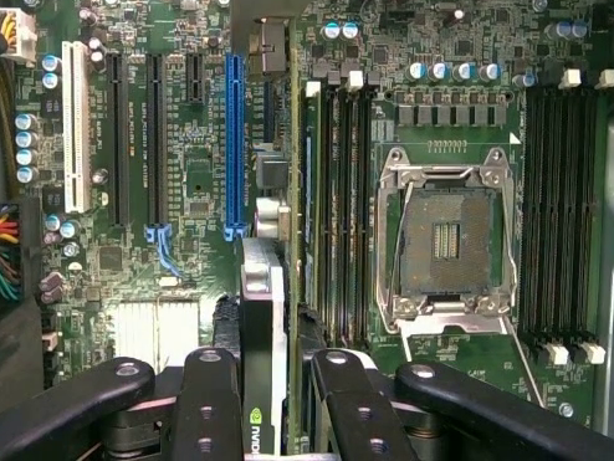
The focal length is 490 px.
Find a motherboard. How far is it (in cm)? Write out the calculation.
Pixel: (441, 85)
Opposite edges: (43, 208), (602, 189)
Span in pixels = sqrt((602 - 43)^2 + (208 - 189)^2) = 559 px
Actual span: about 30.6 cm
Depth = focal length * actual span / span in pixels = 490 * 30.6 / 559 = 26.8 cm
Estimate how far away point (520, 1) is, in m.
0.262
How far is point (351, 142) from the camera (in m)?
0.262
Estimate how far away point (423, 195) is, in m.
0.265
